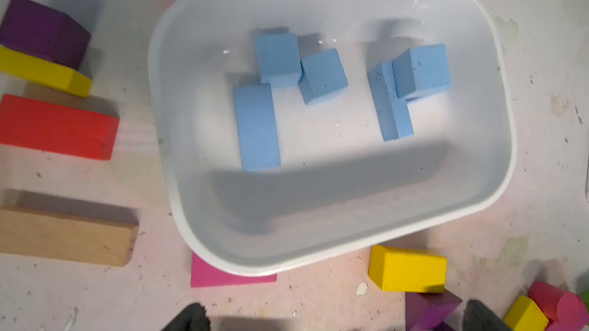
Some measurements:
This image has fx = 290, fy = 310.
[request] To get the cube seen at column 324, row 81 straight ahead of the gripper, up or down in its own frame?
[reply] up
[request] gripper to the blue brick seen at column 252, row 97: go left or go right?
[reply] left
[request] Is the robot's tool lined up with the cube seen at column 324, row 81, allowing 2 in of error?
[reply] yes
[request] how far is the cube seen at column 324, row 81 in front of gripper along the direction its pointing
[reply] ~6.0 in
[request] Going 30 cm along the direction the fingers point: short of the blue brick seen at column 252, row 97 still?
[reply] no
